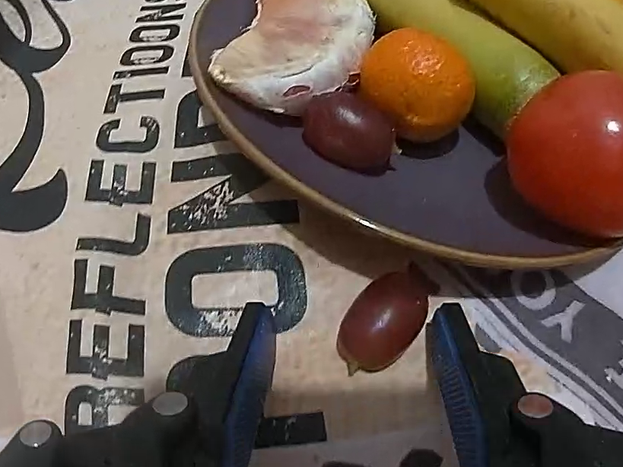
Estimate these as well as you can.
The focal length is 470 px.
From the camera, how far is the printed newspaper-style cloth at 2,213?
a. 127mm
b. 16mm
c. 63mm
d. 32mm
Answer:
a.
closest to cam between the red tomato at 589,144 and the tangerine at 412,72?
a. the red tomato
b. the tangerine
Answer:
a.
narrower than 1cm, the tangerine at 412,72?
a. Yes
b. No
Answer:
b.
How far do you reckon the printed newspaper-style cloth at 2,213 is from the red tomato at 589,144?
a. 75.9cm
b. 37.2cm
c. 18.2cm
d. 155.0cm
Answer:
c.
